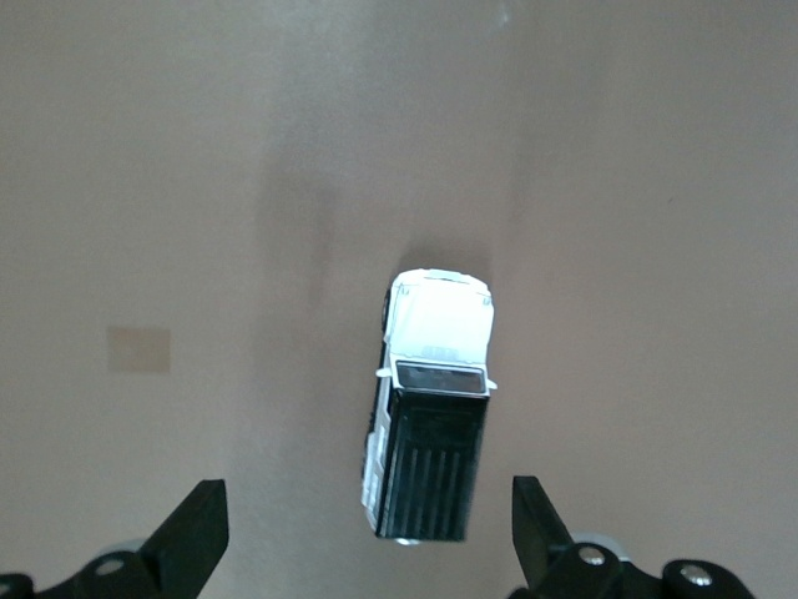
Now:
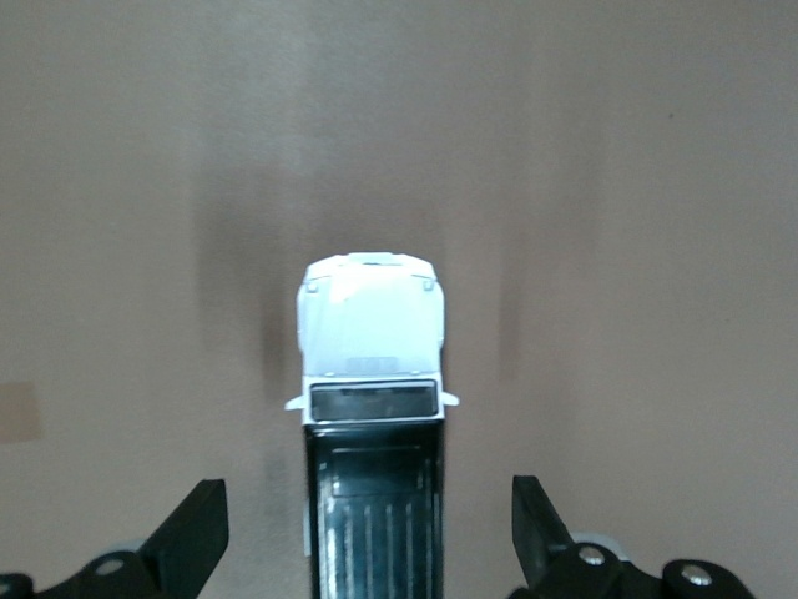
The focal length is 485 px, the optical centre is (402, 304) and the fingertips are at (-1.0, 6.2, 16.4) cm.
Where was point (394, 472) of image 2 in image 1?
[450, 429]
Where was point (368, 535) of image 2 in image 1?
[424, 469]
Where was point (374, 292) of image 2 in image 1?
[448, 301]
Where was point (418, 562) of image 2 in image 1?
[454, 492]
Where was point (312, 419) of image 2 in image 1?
[400, 385]
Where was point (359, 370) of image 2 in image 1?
[431, 354]
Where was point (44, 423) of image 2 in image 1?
[171, 361]
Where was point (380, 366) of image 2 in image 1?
[446, 354]
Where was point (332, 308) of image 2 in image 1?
[417, 308]
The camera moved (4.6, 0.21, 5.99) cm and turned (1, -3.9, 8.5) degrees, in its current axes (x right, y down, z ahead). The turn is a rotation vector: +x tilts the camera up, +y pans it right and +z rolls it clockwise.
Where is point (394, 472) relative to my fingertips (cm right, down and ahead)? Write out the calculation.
Same point in image 1: (450, 429)
Lens distortion: small
With the camera's turn undone = (450, 429) rotated by (-1, 3.9, -8.5) degrees = (503, 428)
Parallax in x = 503 - 394 = 109 px
Pixels from centre = 503 - 402 = 101 px
Depth = (focal length * move right - pixels from centre * move ahead) / parallax = (485 * 4.6 - 101 * 5.99) / 109 = (2231 - 604.99) / 109 = 1626.01 / 109 = 14.9 cm
Right of the camera = (x - centre x) * depth / focal length = (394 - 402) * 14.9 / 485 = -0.2 cm
Down from the camera = (y - centre y) * depth / focal length = (472 - 304) * 14.9 / 485 = 5.2 cm
From the fingertips = (right, down, depth) - fingertips = (-0.2, 5.2, 14.9) - (-1.0, 6.2, 16.4) = (0.8, -1.0, -1.5) cm
Between the fingers? maybe
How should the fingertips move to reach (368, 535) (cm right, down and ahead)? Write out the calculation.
Same point in image 1: (424, 469)
Lens distortion: small
With the camera's turn undone = (424, 469) rotated by (-1, 3.9, -8.5) degrees = (483, 472)
Parallax in x = 483 - 368 = 115 px
Pixels from centre = 483 - 402 = 81 px
Depth = (focal length * move right - pixels from centre * move ahead) / parallax = (485 * 4.6 - 81 * 5.99) / 115 = (2231 - 485.19) / 115 = 1745.81 / 115 = 15.2 cm
Right of the camera = (x - centre x) * depth / focal length = (368 - 402) * 15.2 / 485 = -1.1 cm
Down from the camera = (y - centre y) * depth / focal length = (535 - 304) * 15.2 / 485 = 7.2 cm
From the fingertips = (right, down, depth) - fingertips = (-1.1, 7.2, 15.2) - (-1.0, 6.2, 16.4) = (-0.1, 1.0, -1.2) cm
Between the fingers? yes
